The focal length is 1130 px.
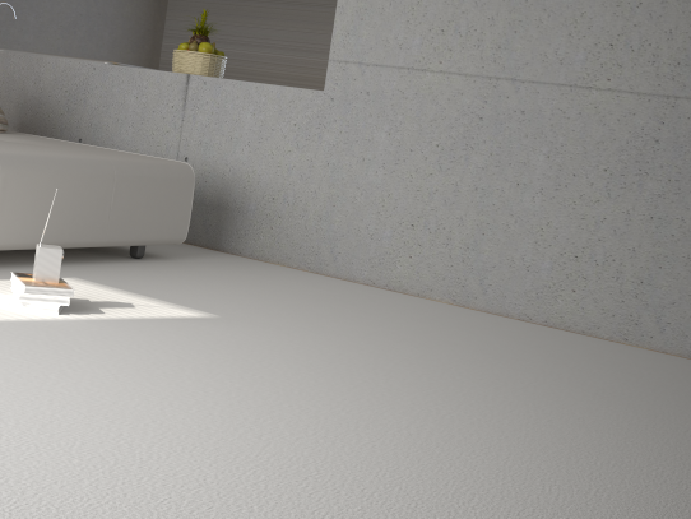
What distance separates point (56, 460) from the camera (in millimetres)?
2508

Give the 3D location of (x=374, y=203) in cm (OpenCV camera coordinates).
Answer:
(15, -31, 615)

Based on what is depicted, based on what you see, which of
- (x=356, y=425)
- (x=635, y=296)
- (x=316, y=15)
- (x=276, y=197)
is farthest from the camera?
(x=316, y=15)

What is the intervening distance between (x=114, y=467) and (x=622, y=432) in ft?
5.99

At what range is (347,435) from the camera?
3.13 metres

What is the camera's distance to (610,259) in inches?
220

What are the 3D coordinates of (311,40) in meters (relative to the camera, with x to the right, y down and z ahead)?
(-0.33, -2.15, 10.96)

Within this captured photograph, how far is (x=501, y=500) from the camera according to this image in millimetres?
2801

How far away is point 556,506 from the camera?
2828 millimetres

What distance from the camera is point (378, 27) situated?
6.11 meters

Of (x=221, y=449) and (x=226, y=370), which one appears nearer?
(x=221, y=449)

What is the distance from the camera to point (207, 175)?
21.8 feet

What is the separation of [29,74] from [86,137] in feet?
2.17

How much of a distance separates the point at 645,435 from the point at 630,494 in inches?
28.6

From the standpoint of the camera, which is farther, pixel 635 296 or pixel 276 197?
pixel 276 197

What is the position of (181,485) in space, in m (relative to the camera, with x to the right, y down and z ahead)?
(-0.36, 0.50, 2.50)

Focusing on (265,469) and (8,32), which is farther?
(8,32)

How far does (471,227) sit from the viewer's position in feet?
19.4

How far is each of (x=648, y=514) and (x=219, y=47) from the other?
30.3 feet

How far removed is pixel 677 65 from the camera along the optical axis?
213 inches

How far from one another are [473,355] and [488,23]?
200 cm

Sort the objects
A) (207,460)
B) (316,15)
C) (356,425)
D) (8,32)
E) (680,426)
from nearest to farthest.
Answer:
(207,460) < (356,425) < (680,426) < (8,32) < (316,15)

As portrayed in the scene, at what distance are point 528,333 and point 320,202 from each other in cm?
148
